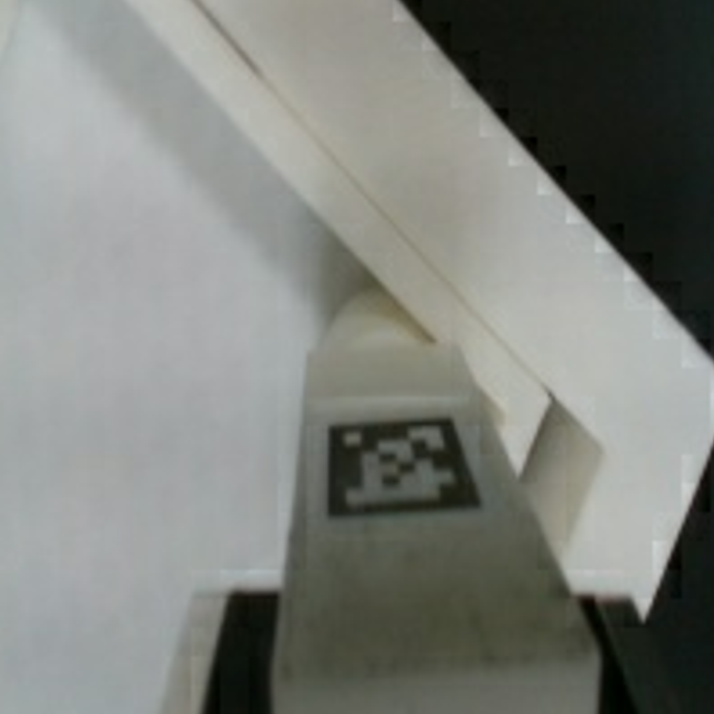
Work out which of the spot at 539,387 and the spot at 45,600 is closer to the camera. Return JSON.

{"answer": "spot at 539,387"}

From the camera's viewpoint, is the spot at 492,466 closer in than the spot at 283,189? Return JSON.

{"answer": true}

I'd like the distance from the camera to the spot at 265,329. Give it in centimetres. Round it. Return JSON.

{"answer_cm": 14}

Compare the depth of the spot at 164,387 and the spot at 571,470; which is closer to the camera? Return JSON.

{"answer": "spot at 571,470"}

